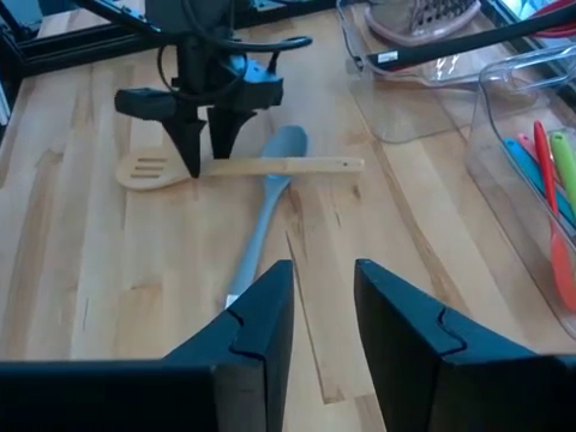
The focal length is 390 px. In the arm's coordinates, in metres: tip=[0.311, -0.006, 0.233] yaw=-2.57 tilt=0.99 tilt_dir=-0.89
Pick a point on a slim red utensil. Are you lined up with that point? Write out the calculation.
Slim red utensil: at (558, 250)
Where the gripper would land, going straight down: (358, 416)
Offset right in the picture ≈ 0.187 m
Offset up in the picture ≈ 0.123 m
Picture right, in the arm's axes = (cos(yaw), sin(yaw)) = (cos(-2.57), sin(-2.57)) = (-0.841, -0.541)
Picture up, in the arm's axes = (-sin(yaw), cos(yaw)) = (0.541, -0.841)
Move = offset right · picture right + offset up · picture up = 0.187 · (-0.841, -0.541) + 0.123 · (0.541, -0.841) = (-0.091, -0.205) m
New position = tip + move = (0.311, -0.006) + (-0.091, -0.205) = (0.220, -0.211) m
Distance to move = √((-0.091)² + (-0.205)²) = 0.224 m
Lined up (within 0.02 m)? 0.224 ≥ 0.02, so no
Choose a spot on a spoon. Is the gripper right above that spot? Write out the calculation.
Spoon: at (287, 144)
Where the gripper would land, going straight down: (358, 416)
Offset right in the picture ≈ -0.053 m
Offset up in the picture ≈ 0.279 m
Picture right, in the arm's axes = (cos(yaw), sin(yaw)) = (cos(-2.57), sin(-2.57)) = (-0.841, -0.541)
Picture up, in the arm's axes = (-sin(yaw), cos(yaw)) = (0.541, -0.841)
Move = offset right · picture right + offset up · picture up = -0.053 · (-0.841, -0.541) + 0.279 · (0.541, -0.841) = (0.196, -0.206) m
New position = tip + move = (0.311, -0.006) + (0.196, -0.206) = (0.507, -0.212) m
Distance to move = √(0.196² + (-0.206)²) = 0.284 m
Lined up (within 0.02 m)? 0.284 ≥ 0.02, so no
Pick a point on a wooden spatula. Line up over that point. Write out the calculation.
Wooden spatula: at (150, 169)
Where the gripper would land, going straight down: (358, 416)
Offset right in the picture ≈ -0.223 m
Offset up in the picture ≈ 0.272 m
Picture right, in the arm's axes = (cos(yaw), sin(yaw)) = (cos(-2.57), sin(-2.57)) = (-0.841, -0.541)
Picture up, in the arm's axes = (-sin(yaw), cos(yaw)) = (0.541, -0.841)
Move = offset right · picture right + offset up · picture up = -0.223 · (-0.841, -0.541) + 0.272 · (0.541, -0.841) = (0.335, -0.108) m
New position = tip + move = (0.311, -0.006) + (0.335, -0.108) = (0.646, -0.114) m
Distance to move = √(0.335² + (-0.108)²) = 0.352 m
Lined up before the move (within 0.02 m)? 0.352 ≥ 0.02, so no
